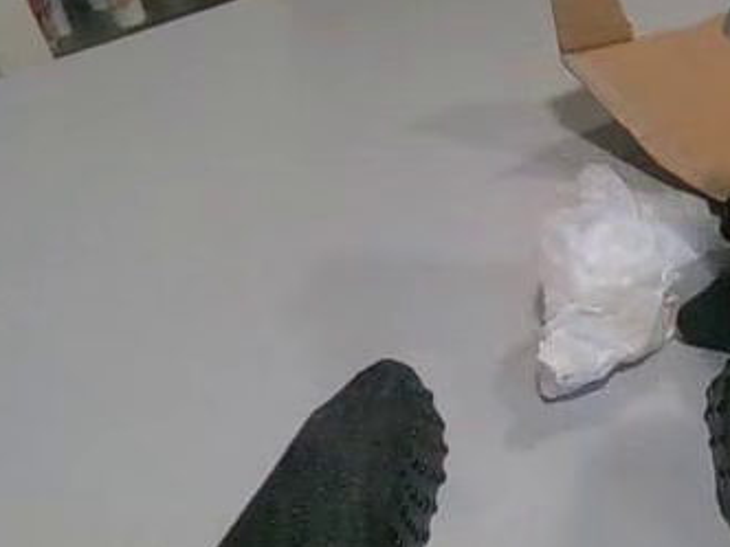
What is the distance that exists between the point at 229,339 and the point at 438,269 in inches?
3.22

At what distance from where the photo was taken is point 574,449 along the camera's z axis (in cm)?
25.0

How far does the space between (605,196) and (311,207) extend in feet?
0.525

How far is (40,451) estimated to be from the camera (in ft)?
1.012

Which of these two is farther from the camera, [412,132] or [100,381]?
[412,132]

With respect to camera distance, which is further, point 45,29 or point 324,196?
point 45,29

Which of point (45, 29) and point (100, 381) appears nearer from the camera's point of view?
point (100, 381)

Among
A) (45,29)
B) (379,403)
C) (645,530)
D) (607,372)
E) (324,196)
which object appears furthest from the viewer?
(45,29)

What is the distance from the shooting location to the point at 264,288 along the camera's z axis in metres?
0.358

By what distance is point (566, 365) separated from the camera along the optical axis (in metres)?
0.258

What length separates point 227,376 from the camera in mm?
318

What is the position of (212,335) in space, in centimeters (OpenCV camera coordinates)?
(-5.6, 2.3, 34.1)

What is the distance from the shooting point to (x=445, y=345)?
30.3cm

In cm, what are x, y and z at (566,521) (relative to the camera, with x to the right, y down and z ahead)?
(5.4, 6.7, 23.0)

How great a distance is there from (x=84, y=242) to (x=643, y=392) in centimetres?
27.4

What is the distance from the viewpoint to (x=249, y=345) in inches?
12.98

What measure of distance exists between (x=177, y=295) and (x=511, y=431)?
165mm

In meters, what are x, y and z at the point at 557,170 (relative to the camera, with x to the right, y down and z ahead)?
(0.084, -0.045, 0.385)

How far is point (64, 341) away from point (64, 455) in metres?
0.070

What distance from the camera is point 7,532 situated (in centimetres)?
27.9

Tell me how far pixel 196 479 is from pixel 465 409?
8.5 cm

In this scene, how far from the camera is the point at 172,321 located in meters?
0.354

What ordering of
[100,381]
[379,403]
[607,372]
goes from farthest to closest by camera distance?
[100,381]
[607,372]
[379,403]
